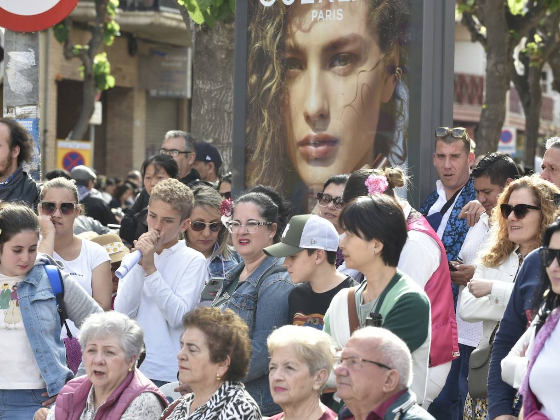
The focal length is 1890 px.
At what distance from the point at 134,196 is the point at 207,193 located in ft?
72.9

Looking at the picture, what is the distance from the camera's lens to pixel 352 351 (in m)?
7.68

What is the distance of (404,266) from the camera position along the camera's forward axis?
392 inches

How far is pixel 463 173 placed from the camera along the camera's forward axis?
13.2 m

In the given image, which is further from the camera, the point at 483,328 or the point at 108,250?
the point at 108,250

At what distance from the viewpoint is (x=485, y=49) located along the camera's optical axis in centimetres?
3154

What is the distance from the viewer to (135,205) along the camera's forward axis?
1652 cm

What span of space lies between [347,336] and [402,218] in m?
0.60

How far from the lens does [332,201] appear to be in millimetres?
12148

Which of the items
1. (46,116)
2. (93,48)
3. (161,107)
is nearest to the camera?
(93,48)

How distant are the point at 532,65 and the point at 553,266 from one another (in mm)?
29070

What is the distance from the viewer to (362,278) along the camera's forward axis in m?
11.2

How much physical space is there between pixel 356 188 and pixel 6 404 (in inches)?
89.8

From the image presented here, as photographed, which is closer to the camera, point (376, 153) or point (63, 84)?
point (376, 153)

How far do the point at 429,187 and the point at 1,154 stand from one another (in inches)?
119

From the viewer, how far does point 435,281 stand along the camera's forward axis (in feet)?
33.0

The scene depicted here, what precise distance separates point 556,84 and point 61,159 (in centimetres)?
1061

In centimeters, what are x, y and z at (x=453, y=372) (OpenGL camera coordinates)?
(110, -102, -1193)

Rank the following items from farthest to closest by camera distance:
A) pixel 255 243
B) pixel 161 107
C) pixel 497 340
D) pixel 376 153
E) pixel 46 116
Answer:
pixel 161 107 > pixel 46 116 > pixel 376 153 > pixel 255 243 > pixel 497 340

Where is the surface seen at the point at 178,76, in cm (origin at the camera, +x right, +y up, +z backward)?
(-302, 395, -5600)

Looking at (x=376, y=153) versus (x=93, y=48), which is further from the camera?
(x=93, y=48)

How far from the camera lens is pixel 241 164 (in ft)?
47.2

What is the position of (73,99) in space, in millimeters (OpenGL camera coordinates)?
(-5857, 3117, -53597)
